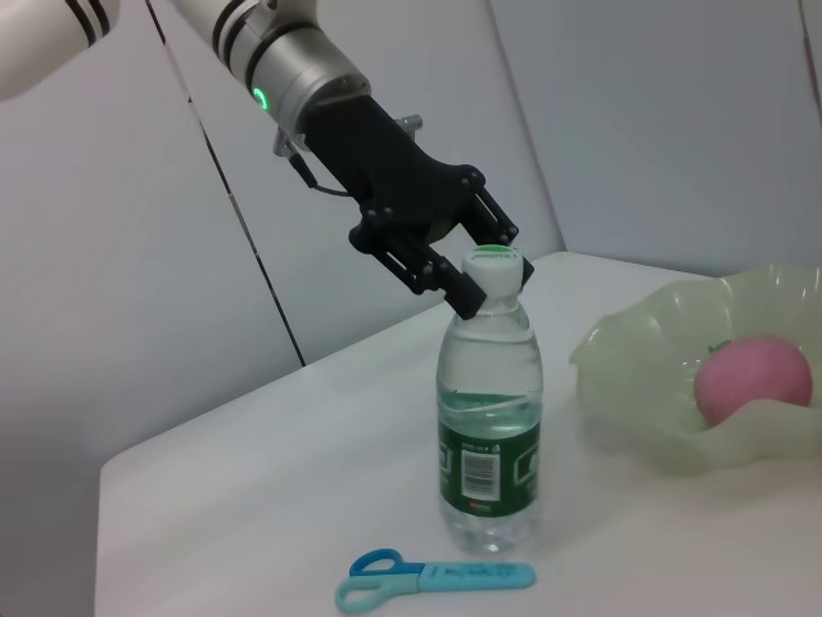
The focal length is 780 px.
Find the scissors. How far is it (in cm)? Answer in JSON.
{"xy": [406, 577], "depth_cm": 46.1}
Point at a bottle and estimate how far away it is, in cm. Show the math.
Position in the image: (489, 372)
Endpoints: (438, 399), (541, 399)
Apparent size = 541 - 438 = 103 px
True size ≈ 5.6 cm
Distance = focal length × true size / apparent size = 780 × 5.6 / 103 = 42.4 cm
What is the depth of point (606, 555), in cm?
43.1
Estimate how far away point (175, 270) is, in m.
0.856
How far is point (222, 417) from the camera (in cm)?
84.9
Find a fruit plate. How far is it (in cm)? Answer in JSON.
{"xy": [640, 356], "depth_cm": 57.1}
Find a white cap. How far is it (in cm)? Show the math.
Position in the image: (495, 266)
Endpoints: (464, 271), (523, 271)
Apparent size = 523 - 464 = 59 px
True size ≈ 3.1 cm
Distance = focal length × true size / apparent size = 780 × 3.1 / 59 = 41.0 cm
